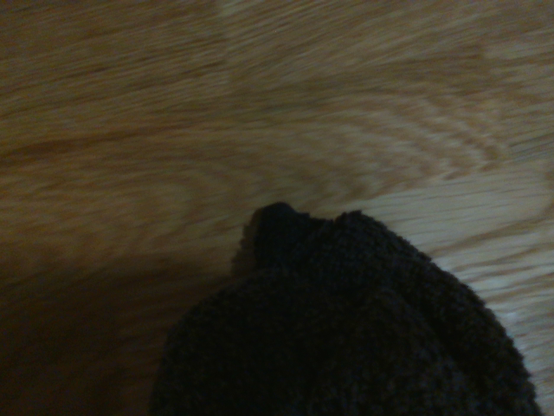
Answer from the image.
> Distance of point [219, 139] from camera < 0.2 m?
Yes.
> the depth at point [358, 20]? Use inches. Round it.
5 in.
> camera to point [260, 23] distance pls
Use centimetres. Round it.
13 cm.
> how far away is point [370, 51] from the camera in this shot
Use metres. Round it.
0.13 m.
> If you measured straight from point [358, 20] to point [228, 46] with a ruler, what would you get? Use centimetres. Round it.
3 cm.
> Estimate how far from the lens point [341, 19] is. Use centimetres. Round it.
13 cm.
